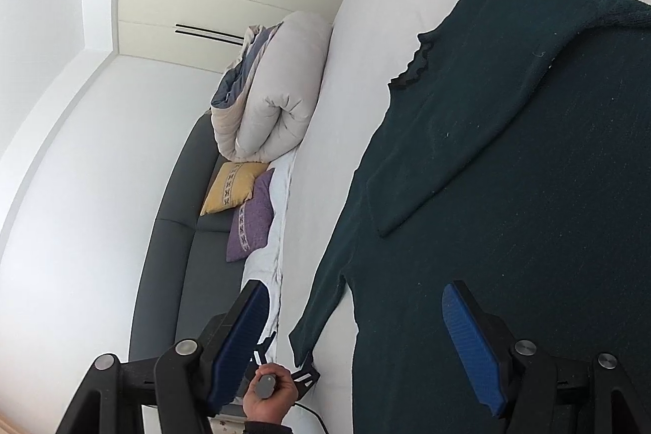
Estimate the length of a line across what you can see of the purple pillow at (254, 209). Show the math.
Real size ≈ 46.4 cm
Edges: (245, 258), (261, 173)
Size in the image = √((261 − 245)² + (258 − 173)²) = 86 px
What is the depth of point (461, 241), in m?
0.29
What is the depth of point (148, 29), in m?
1.94
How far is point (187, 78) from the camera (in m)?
2.36
